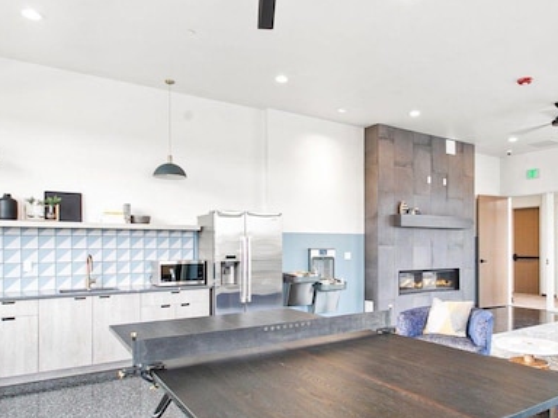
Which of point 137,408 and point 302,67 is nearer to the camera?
point 137,408

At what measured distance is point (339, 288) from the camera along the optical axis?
5648mm

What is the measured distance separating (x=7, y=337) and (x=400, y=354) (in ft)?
12.1

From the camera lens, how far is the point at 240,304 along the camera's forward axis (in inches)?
204

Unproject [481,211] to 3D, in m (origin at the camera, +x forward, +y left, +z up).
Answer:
(8.24, -4.19, -0.04)

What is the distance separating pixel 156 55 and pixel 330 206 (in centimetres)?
312

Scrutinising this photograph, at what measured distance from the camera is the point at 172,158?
550 cm

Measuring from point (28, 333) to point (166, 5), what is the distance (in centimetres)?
315

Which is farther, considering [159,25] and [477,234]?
[477,234]

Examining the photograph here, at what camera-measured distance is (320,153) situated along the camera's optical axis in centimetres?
639

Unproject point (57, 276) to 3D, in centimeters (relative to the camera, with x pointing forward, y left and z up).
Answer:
(480, 226, -72)

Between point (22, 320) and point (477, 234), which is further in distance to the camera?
point (477, 234)

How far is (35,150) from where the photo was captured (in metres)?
4.91

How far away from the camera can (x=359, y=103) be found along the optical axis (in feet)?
18.5

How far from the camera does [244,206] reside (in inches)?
233

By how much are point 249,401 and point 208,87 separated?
4.42m

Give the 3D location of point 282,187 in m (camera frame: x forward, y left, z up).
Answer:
(6.05, -0.09, 0.29)

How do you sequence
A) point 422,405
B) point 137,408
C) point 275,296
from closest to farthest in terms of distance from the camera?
point 422,405 < point 137,408 < point 275,296

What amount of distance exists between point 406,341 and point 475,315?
1734mm

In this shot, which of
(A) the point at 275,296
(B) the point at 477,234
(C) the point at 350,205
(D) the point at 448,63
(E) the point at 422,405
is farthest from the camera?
(B) the point at 477,234

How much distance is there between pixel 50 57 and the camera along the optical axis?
15.4 feet

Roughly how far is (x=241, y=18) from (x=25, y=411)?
355 centimetres

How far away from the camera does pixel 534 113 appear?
5687mm
